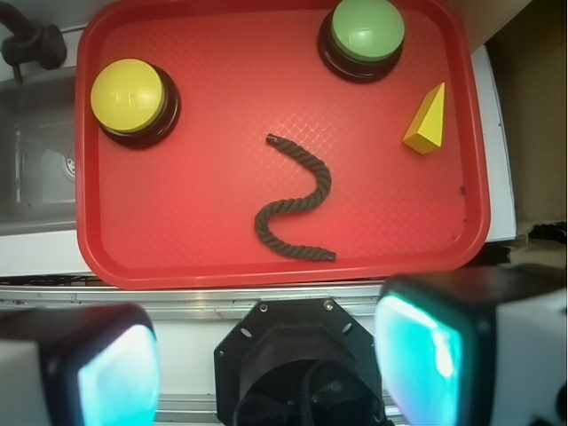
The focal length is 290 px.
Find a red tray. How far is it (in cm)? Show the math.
Location: (281, 271)
Edge pixels: (75, 145), (481, 140)
Span in the image = sqrt((481 - 75)^2 + (145 - 140)^2) = 406 px
Physical span ≈ 41.1 cm
Distance from the camera = focal length * physical span / span in the image = 290 * 41.1 / 406 = 29.4 cm
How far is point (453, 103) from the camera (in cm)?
30.2
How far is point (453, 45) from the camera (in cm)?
29.8
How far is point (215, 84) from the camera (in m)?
0.29
